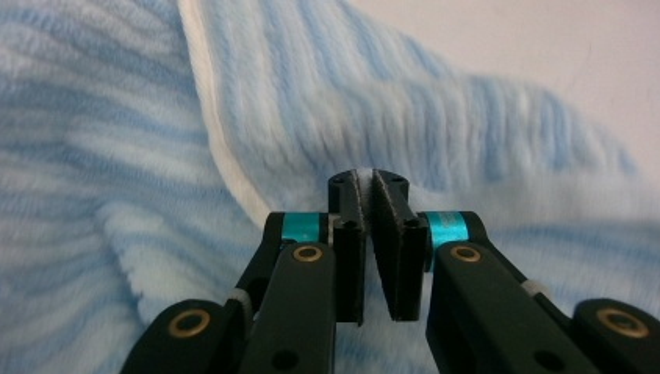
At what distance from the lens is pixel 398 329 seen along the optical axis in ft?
0.31

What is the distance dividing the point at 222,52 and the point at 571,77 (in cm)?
13.7

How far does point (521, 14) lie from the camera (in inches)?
5.80

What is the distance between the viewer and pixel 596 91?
13.1cm

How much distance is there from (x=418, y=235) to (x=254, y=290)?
3.9 cm

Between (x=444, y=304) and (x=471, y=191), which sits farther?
(x=471, y=191)

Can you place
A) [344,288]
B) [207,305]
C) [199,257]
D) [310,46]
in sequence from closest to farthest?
[207,305], [344,288], [199,257], [310,46]

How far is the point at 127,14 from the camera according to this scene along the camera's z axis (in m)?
0.13

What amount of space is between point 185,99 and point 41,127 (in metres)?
0.05

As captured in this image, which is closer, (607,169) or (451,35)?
(607,169)

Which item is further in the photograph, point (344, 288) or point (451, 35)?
point (451, 35)

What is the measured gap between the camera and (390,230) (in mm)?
85

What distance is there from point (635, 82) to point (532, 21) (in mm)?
46

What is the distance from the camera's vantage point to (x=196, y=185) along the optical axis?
0.12 metres

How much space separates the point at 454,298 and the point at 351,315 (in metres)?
0.03

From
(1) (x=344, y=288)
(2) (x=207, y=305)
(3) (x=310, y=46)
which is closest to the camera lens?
(2) (x=207, y=305)

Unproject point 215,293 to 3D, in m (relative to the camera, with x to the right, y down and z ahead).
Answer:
(-0.035, 0.033, 0.104)

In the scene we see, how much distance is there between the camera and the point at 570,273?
4.03 inches

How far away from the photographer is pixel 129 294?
0.10m

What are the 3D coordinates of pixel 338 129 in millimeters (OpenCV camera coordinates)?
(3, -20, 118)

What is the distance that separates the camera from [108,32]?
13.3 cm

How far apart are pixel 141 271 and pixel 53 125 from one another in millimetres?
67

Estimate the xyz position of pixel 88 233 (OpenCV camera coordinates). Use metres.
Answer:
(-0.079, 0.015, 0.110)
